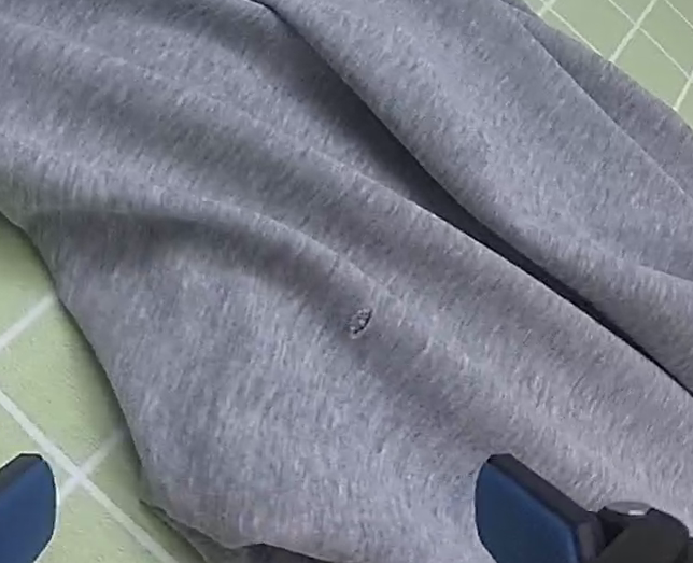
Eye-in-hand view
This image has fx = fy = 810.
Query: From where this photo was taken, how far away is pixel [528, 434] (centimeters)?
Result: 22.6 centimeters
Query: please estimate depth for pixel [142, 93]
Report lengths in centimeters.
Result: 21.7 centimeters
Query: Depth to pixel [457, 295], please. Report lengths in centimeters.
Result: 23.2 centimeters
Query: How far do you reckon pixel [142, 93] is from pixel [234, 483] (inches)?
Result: 4.1 inches
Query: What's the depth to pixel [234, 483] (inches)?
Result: 7.5 inches
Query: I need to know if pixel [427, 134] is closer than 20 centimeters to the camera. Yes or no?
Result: no
